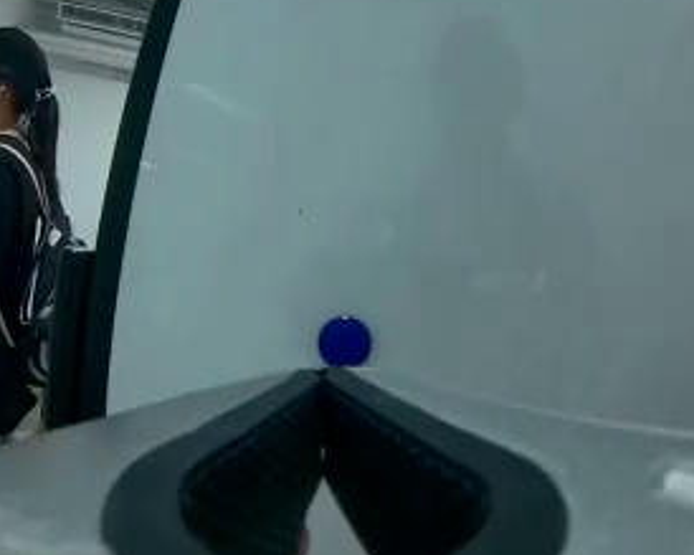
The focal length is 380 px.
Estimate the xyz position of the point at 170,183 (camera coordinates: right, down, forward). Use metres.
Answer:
(-0.108, -0.054, 0.215)

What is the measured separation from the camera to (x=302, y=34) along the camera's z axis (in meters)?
0.210

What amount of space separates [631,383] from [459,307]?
14.0cm

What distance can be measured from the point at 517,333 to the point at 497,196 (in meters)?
0.083

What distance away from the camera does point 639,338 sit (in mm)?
235

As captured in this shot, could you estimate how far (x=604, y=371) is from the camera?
236 mm

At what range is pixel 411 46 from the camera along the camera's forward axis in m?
0.213

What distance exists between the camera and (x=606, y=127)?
0.732 ft

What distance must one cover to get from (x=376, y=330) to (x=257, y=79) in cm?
17.0

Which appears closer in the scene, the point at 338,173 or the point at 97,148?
the point at 338,173

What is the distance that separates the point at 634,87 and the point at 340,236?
23.9 cm

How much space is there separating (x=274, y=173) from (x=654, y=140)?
0.267 metres

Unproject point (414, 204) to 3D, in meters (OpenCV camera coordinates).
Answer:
(0.040, -0.042, 0.222)

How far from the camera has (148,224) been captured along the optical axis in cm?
21.6

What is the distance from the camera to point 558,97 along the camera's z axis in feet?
0.721

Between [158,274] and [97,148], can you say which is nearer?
[158,274]

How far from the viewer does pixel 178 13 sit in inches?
8.04

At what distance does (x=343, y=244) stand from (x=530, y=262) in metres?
0.115

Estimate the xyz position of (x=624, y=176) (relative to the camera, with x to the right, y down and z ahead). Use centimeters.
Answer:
(19.0, -5.8, 22.6)

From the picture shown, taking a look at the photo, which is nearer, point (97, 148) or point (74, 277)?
point (74, 277)

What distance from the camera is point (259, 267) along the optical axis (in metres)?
0.221
